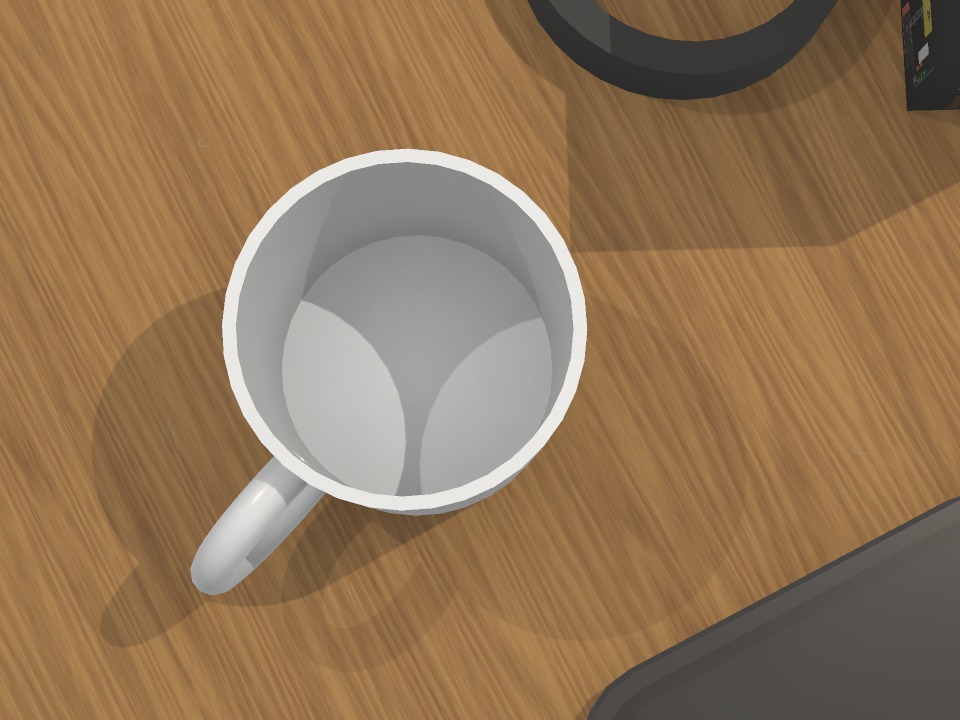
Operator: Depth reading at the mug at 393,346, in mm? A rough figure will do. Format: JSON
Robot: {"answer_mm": 413}
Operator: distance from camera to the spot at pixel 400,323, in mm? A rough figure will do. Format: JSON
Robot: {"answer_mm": 413}
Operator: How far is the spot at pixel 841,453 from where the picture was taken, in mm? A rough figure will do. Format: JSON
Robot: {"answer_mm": 414}
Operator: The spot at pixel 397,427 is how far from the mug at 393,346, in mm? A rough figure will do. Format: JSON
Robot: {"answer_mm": 22}
